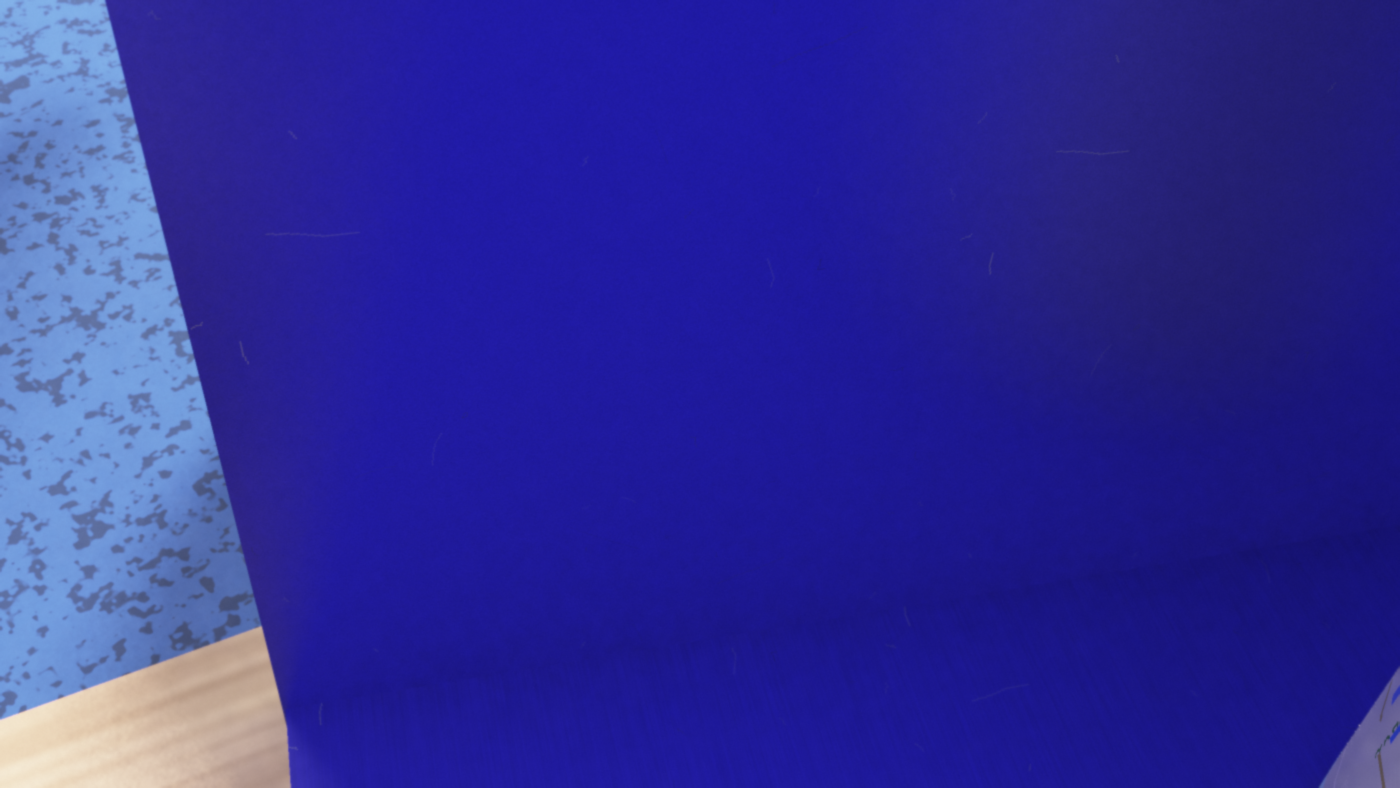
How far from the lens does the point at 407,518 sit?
0.215 meters

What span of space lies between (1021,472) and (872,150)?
0.245ft

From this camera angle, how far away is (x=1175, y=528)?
26.3 cm

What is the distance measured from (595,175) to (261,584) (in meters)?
0.081

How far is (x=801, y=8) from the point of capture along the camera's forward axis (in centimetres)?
16.9

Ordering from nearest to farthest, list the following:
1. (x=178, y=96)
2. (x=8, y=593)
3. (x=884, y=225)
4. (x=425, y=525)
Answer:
(x=178, y=96) < (x=884, y=225) < (x=425, y=525) < (x=8, y=593)

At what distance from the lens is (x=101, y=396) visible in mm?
296

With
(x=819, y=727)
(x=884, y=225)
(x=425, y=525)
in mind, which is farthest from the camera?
(x=819, y=727)

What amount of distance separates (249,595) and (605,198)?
12.2cm

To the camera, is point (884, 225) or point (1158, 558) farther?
point (1158, 558)

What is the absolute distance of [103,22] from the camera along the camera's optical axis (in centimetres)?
38.2

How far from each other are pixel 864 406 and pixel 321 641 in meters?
0.088

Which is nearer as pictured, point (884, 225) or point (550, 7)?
point (550, 7)

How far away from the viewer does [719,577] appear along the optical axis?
242 mm

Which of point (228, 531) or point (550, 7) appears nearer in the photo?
point (550, 7)

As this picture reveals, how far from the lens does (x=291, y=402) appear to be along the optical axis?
194mm

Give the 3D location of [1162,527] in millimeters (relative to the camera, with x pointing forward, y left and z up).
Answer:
(262, -78, -23)

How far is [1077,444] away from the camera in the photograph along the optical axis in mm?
239

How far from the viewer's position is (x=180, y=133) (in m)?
0.162

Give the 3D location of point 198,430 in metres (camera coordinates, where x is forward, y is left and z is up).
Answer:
(0.292, 0.095, -0.007)

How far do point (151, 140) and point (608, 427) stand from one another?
0.073 metres

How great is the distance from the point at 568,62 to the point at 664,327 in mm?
43

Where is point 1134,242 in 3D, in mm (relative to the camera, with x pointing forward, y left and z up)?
(209, -59, 20)
